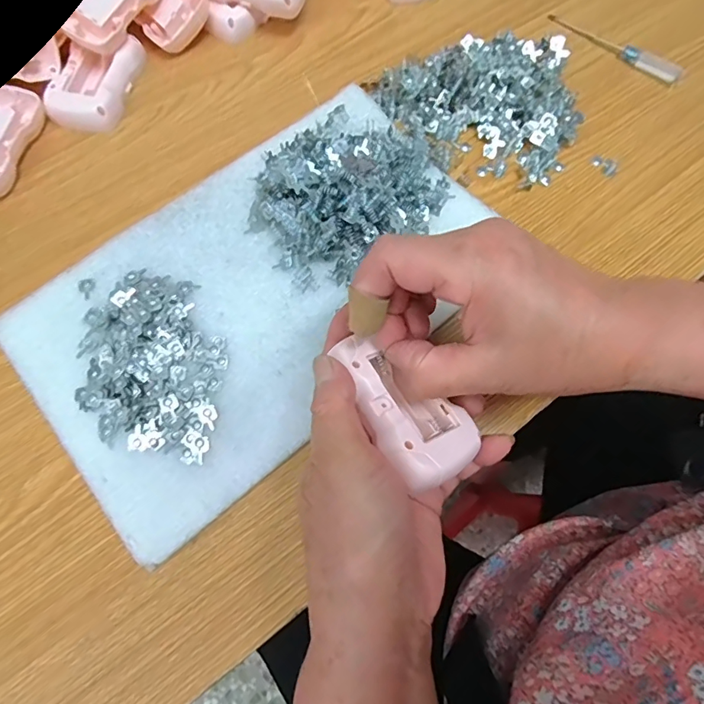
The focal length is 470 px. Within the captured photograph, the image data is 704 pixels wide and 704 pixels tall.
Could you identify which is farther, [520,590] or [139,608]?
[520,590]

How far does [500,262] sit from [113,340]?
0.23 metres

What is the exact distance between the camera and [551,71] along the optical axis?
1.217 ft

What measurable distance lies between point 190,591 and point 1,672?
102 mm

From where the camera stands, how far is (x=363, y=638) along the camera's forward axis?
0.18 m

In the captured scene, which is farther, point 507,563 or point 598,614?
point 507,563

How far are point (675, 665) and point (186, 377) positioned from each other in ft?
0.93

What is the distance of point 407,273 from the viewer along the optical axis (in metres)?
0.20

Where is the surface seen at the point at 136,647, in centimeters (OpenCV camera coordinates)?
(-11.5, 15.7, 25.0)

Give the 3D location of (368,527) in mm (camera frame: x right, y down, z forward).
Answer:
(7, 69, 185)

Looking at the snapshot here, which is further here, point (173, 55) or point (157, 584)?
point (173, 55)

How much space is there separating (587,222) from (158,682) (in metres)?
0.40

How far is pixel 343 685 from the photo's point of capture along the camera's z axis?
18.0 cm

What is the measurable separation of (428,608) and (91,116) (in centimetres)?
38.8

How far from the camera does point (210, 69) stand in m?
0.38

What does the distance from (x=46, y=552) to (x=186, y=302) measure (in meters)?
0.16

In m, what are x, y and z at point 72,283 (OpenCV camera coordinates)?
(-0.182, -0.045, 0.306)

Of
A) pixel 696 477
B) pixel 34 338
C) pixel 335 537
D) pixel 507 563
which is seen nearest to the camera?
pixel 335 537

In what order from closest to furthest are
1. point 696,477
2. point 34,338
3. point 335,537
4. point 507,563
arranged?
point 335,537 → point 696,477 → point 34,338 → point 507,563

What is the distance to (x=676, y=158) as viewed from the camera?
36.6 centimetres

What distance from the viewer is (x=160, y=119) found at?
1.196 ft

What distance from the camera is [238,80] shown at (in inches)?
14.90

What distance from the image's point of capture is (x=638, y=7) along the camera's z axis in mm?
415
